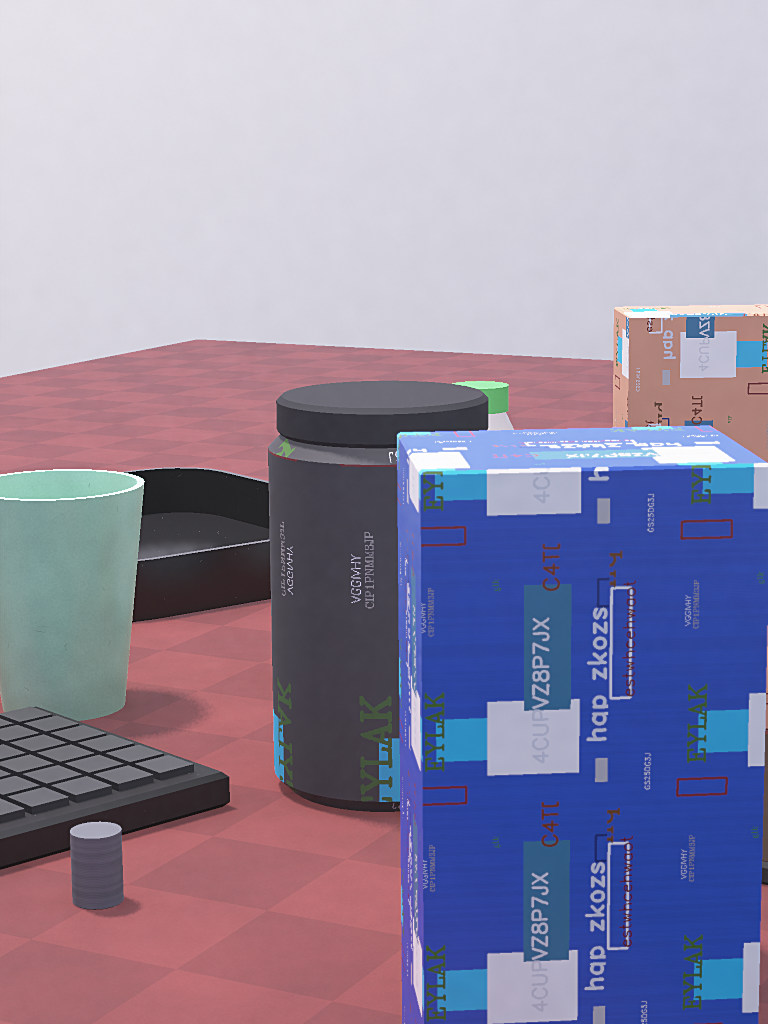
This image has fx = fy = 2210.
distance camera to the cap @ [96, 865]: 0.734 m
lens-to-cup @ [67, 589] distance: 0.940 m
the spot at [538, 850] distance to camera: 0.562 m
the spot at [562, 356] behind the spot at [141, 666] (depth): 3.131 m
